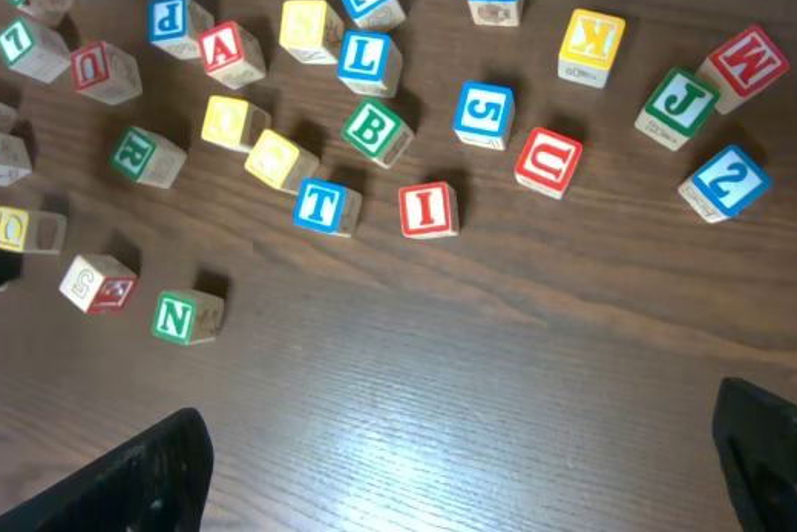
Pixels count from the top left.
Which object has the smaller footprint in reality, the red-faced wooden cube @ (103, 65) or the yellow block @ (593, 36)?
yellow block
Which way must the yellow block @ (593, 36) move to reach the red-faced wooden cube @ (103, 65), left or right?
left
